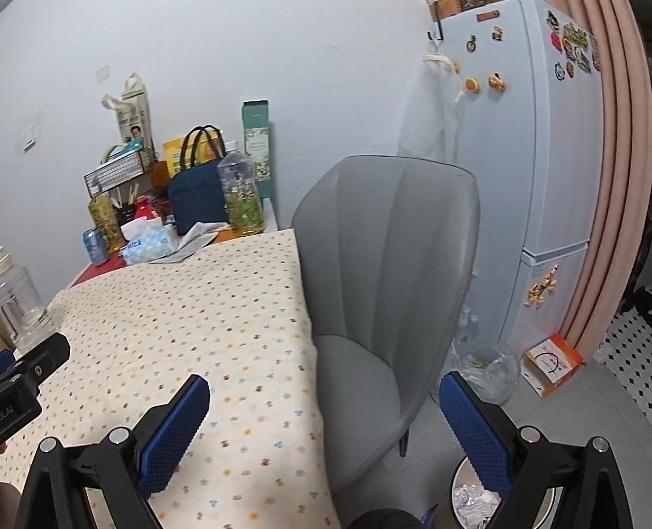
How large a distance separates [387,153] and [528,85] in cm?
63.5

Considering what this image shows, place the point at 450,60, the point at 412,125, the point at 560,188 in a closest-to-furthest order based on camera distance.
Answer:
the point at 560,188 → the point at 450,60 → the point at 412,125

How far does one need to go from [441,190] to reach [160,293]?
0.559 metres

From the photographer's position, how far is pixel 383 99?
0.998 metres

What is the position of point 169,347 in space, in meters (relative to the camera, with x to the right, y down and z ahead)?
(-0.222, 0.113, 0.356)

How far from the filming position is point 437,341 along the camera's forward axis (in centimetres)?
45.2

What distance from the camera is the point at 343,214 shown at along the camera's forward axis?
69.0cm

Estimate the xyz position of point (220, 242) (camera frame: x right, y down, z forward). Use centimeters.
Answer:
(-26.2, -5.9, 69.3)

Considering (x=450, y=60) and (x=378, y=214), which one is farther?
(x=450, y=60)

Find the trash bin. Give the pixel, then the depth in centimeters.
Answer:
(475,502), 47.4 centimeters

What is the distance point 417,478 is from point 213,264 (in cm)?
89.5

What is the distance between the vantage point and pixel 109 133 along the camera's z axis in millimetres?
799

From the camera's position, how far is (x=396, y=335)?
619 mm

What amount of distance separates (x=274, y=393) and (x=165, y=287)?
0.363 metres

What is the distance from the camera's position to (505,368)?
0.787 meters

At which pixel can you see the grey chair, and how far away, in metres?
[385,270], 0.632 metres

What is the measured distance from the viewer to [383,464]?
79.8 cm

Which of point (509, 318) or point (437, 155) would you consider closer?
point (509, 318)

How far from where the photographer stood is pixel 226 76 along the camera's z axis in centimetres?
85.0
